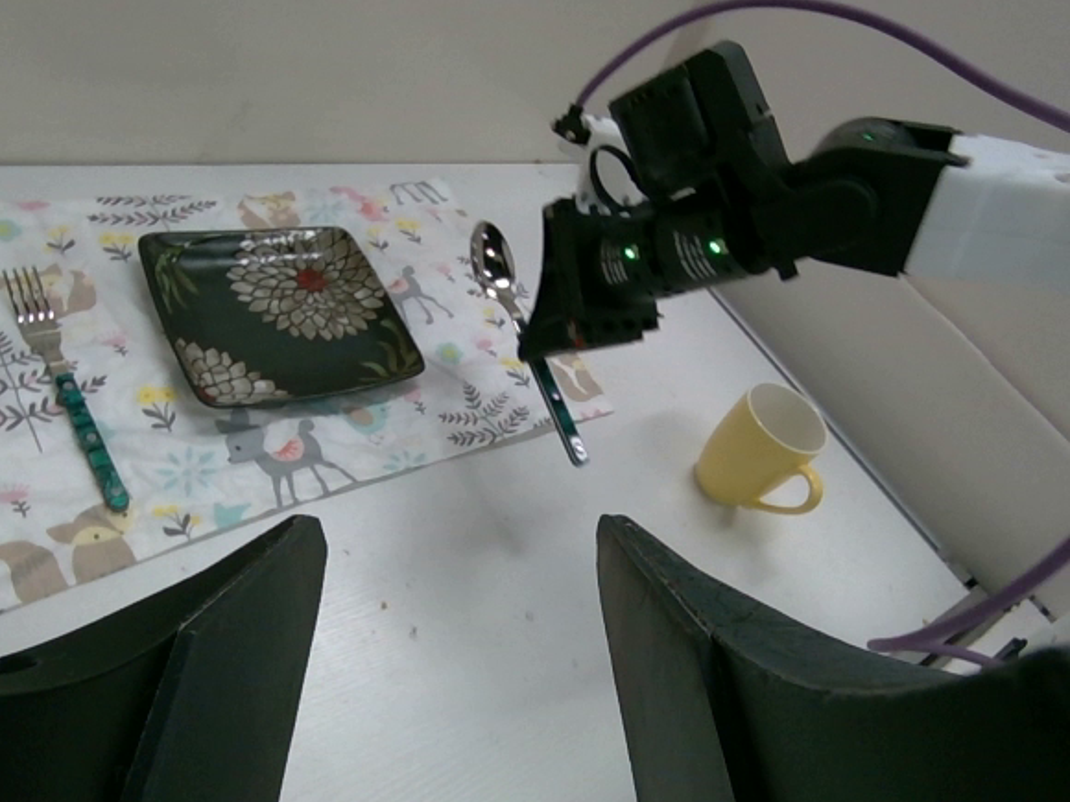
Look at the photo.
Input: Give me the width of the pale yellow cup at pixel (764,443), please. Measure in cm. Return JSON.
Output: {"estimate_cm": 9.1}
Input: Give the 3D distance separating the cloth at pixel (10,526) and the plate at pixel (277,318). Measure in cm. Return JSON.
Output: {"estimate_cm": 25.9}
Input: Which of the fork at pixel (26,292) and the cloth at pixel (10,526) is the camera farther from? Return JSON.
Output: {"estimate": "fork"}
